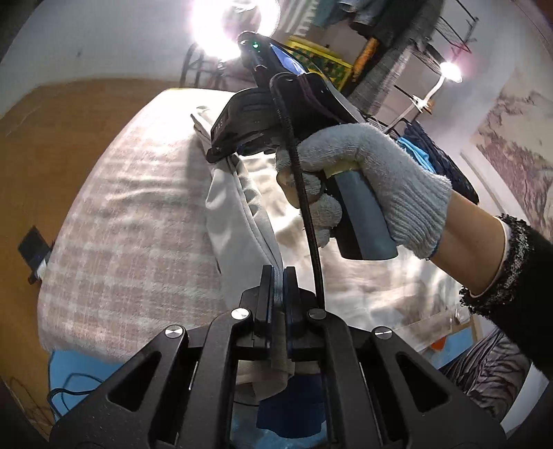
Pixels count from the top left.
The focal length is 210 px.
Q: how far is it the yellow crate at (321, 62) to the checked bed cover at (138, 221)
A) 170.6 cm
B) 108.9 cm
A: B)
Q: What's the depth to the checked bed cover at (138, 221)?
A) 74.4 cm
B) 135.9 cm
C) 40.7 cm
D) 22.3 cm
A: D)
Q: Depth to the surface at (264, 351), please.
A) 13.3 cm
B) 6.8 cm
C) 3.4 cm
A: B)
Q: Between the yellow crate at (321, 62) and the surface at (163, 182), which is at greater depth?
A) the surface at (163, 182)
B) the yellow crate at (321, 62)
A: B)
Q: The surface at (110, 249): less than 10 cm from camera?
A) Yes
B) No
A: B)
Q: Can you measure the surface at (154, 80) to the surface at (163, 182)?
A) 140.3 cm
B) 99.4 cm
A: A)
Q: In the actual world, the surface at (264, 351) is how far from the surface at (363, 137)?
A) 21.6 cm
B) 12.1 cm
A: B)
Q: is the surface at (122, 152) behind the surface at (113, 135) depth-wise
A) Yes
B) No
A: B)
